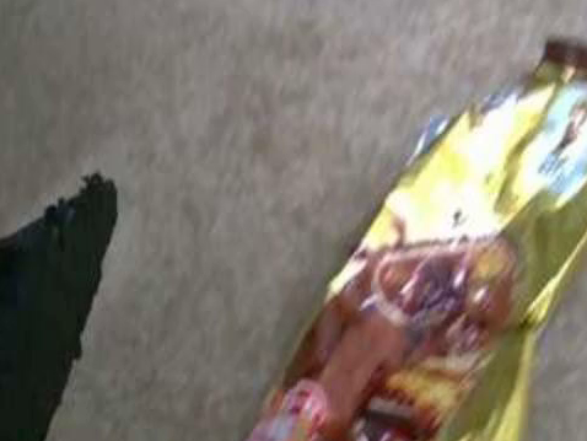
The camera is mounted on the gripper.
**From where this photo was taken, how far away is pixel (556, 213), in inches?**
7 inches

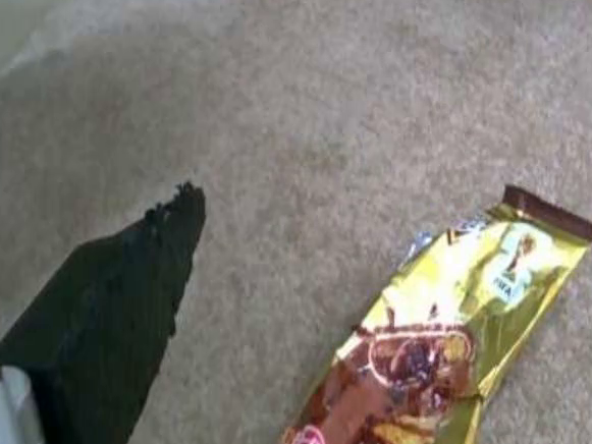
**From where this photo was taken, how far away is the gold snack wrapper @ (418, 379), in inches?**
8 inches

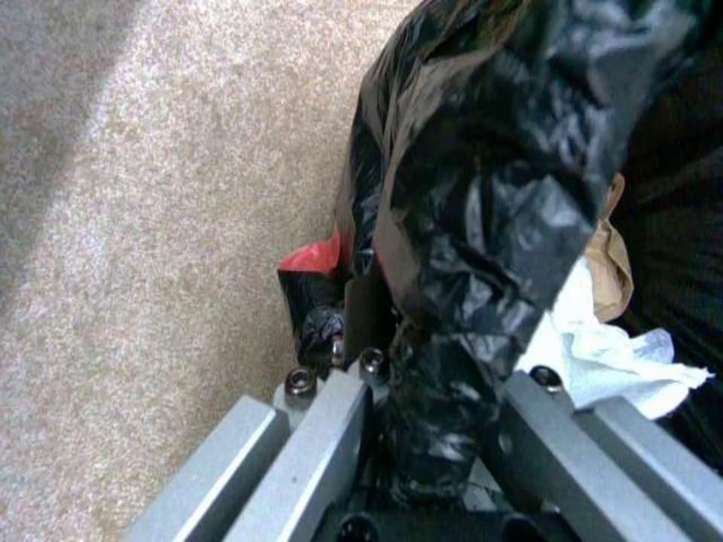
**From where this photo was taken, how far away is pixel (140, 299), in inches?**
12 inches

